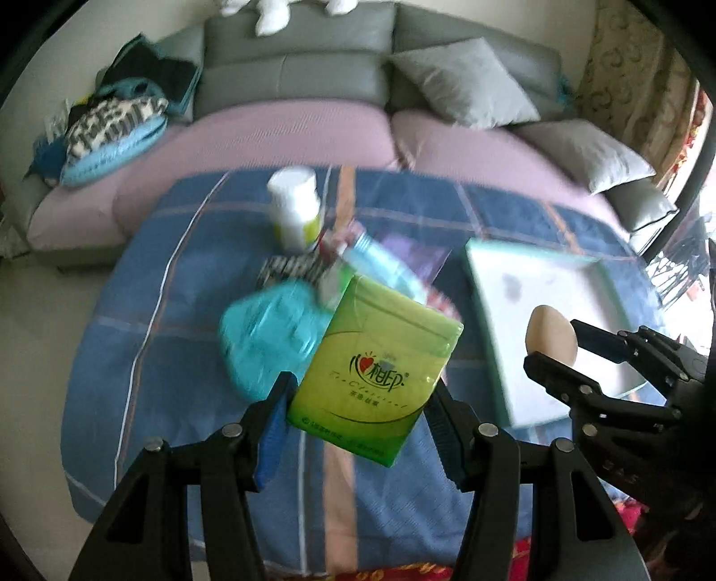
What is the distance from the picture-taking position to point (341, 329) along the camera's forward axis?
9.8 cm

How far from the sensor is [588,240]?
16.43 inches

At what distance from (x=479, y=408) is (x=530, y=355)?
12.9 centimetres

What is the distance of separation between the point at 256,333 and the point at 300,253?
0.170 m

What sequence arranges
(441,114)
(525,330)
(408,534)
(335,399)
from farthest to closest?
(441,114) > (525,330) > (408,534) > (335,399)

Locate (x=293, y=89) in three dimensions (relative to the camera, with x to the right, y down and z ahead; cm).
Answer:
(-22.2, -76.9, 72.2)

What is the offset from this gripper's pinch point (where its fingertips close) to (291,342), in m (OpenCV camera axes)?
(-0.047, -0.010, 0.063)

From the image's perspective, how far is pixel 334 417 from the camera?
0.305ft

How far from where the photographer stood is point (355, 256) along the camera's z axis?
252 mm

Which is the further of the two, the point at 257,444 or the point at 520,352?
the point at 520,352

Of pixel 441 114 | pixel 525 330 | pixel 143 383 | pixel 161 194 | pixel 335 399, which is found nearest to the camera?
pixel 335 399

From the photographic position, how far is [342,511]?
0.626 feet

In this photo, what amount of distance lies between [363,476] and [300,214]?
0.275 metres

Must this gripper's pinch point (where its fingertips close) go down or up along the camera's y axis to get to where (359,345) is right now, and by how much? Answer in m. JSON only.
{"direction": "up", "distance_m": 0.021}

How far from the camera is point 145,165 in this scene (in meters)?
0.528

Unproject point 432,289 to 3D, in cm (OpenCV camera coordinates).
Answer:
(9.1, -2.2, 32.2)

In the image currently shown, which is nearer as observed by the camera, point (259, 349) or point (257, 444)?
point (257, 444)

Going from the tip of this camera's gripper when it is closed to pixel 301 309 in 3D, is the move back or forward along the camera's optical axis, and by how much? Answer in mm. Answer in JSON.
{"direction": "forward", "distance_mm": 78}

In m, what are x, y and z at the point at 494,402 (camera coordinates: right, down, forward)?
(0.146, 0.100, 0.252)

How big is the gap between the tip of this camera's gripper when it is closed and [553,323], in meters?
0.136

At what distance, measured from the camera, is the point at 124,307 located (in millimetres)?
274

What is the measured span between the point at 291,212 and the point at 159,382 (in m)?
0.240

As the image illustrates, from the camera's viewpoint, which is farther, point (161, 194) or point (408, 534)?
point (161, 194)

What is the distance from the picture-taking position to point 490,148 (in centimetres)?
58.5

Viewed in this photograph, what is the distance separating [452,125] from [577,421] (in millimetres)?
828

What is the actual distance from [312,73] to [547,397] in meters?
1.090

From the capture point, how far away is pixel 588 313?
31.9cm
